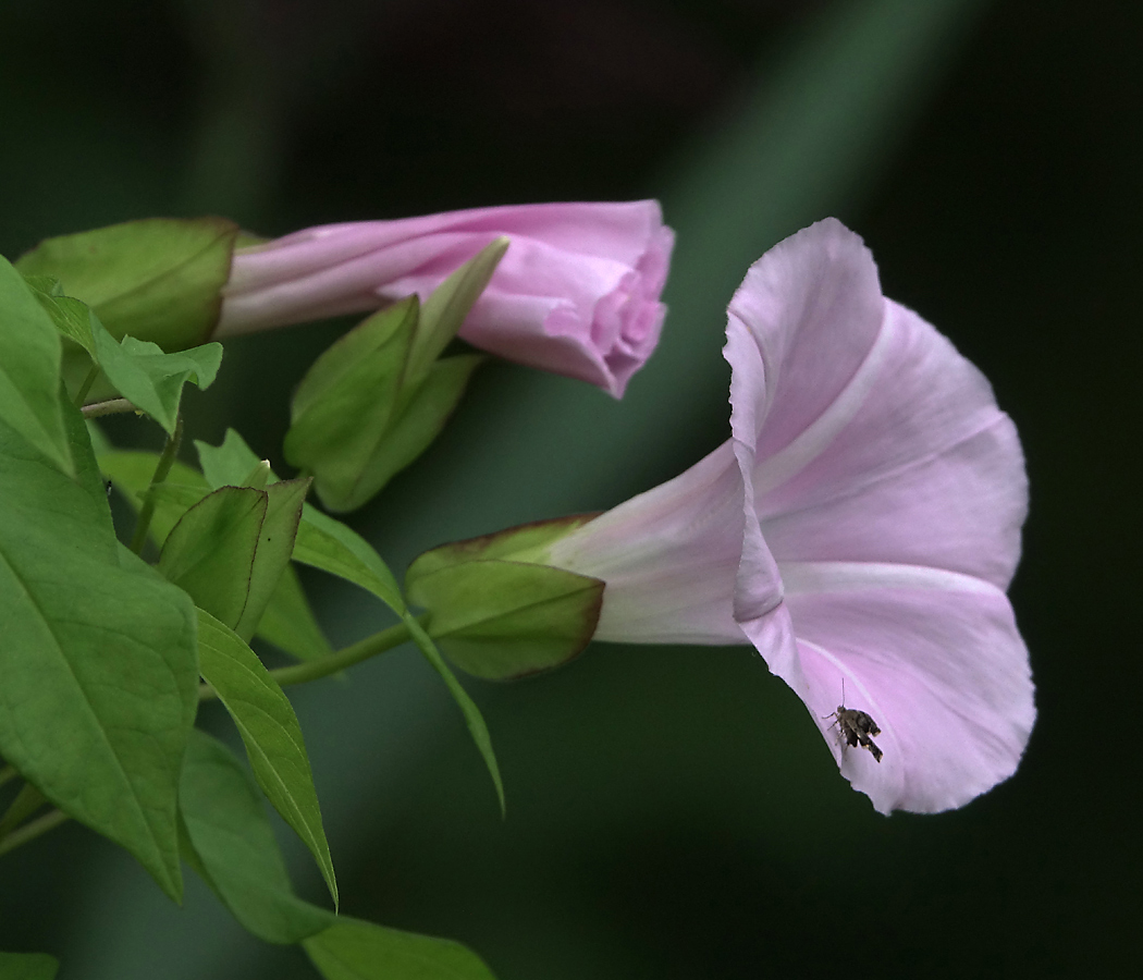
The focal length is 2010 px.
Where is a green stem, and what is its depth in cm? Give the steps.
Location: (332, 660)
Opposite edges: (199, 699), (407, 635)
Apparent span = sqrt((407 - 199)**2 + (699 - 635)**2) = 218 px
Actual span ~ 2.1 cm
Distance from the camera = focal length * actual span / apparent span = 2010 * 2.1 / 218 = 19.4 cm
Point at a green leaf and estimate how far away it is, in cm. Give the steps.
Location: (383, 585)
Opposite edges: (305, 506), (502, 811)
Apparent span = sqrt((502 - 305)**2 + (811 - 506)**2) = 363 px
Actual span ~ 3.2 cm
Distance from the camera = focal length * actual span / apparent span = 2010 * 3.2 / 363 = 17.7 cm
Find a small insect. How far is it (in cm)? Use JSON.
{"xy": [855, 726], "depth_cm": 18.5}
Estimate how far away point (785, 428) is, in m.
0.20
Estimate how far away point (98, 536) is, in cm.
15.3
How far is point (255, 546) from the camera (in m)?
0.17
